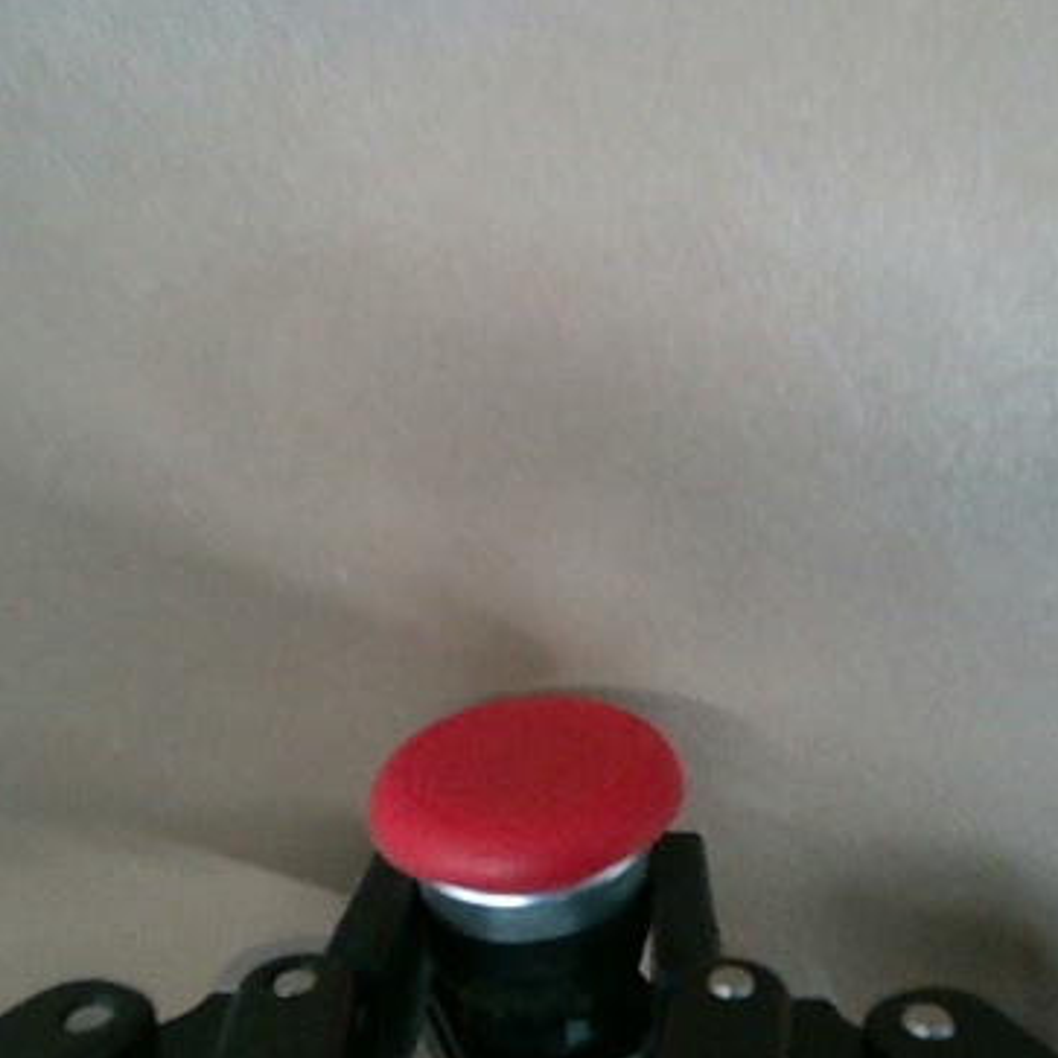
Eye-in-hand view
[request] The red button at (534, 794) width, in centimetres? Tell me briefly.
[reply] roughly 4.0 centimeters
